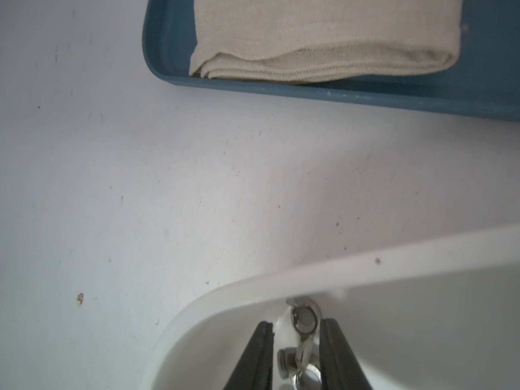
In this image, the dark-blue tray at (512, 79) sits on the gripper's right.
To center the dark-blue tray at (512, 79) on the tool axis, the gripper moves 0.09 m right and 0.09 m up.
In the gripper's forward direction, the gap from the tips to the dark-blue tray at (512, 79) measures 0.03 m.
